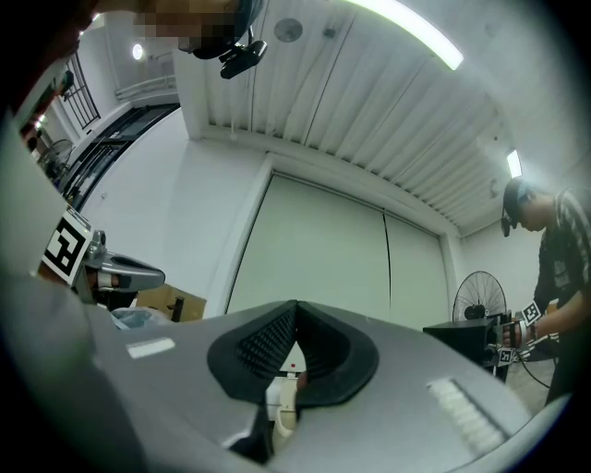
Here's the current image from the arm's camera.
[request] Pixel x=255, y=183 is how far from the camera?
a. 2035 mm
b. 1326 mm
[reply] b. 1326 mm
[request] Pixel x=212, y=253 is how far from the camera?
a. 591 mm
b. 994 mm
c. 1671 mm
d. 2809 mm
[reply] b. 994 mm
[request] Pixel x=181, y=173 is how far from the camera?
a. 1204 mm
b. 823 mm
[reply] a. 1204 mm
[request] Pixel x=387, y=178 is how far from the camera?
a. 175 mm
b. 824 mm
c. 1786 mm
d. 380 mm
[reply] c. 1786 mm
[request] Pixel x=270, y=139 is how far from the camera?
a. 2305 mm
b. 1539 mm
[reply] b. 1539 mm
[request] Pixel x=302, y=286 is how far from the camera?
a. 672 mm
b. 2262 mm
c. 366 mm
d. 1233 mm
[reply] d. 1233 mm
